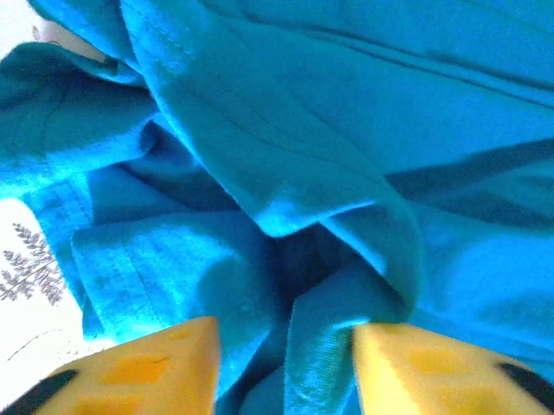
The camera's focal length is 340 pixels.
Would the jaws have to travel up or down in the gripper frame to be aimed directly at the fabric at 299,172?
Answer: Up.
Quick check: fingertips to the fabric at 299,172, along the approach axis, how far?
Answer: About 0.6 in.
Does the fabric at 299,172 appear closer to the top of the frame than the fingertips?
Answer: Yes.
